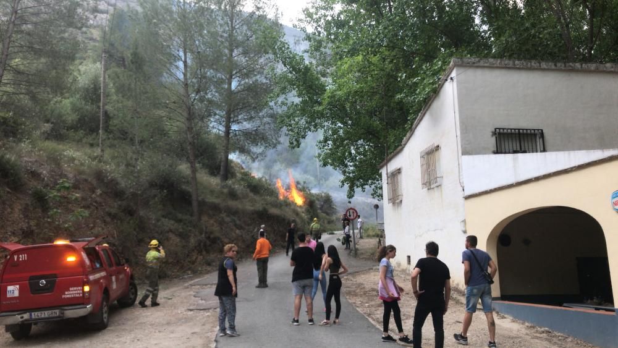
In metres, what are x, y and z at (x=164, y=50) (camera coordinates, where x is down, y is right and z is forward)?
(-5.80, -6.80, 19.86)

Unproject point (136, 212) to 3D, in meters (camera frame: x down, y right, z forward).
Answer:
(1.57, -7.07, 17.33)

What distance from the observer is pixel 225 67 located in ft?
70.8

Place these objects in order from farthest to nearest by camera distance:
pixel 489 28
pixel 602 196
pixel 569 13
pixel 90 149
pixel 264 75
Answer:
pixel 264 75 > pixel 90 149 > pixel 489 28 > pixel 569 13 > pixel 602 196

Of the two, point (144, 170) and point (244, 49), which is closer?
point (144, 170)

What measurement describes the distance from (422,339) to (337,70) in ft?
53.8

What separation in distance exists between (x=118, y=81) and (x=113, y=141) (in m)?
3.48

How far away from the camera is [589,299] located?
33.3 ft

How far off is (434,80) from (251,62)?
13.3 meters

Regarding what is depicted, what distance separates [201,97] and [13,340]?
1496cm

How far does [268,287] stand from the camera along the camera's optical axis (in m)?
13.1

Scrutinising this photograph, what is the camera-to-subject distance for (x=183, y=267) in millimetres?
17906

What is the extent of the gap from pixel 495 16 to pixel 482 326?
14.4m

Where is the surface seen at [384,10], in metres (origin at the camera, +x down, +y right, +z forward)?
(-8.68, 4.00, 22.52)

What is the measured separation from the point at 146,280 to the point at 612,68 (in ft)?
52.2

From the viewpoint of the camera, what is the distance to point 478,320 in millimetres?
8578

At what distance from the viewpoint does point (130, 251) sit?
15.8 meters

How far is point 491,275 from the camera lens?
6.66 meters

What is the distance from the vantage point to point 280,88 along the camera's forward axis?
23250mm

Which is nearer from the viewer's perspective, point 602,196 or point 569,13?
point 602,196

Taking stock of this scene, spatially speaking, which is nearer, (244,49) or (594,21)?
(594,21)

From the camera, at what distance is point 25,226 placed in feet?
40.7

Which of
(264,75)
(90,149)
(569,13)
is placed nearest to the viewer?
(569,13)
